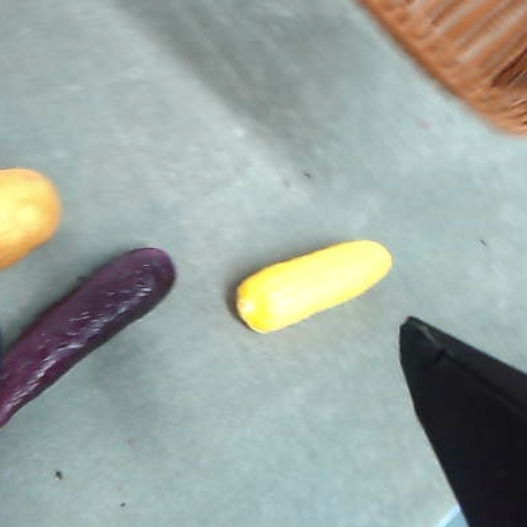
Is the gripper currently to the right of the eggplant located at (128, 287), so that it must move left? yes
Please report the left/right offset of the yellow corn cob located at (292, 290) from the gripper. In centimeters, please. Leave out the unit. Positive means right. 5.9
Quick check: fingertips to the eggplant located at (128, 287), along the approach axis, how far? In centimeters, please. Leave out the unit. 21.0
How far into the scene is the yellow corn cob located at (292, 290), counting from the camera? In centimeters, please. Leave out the unit. 39.2
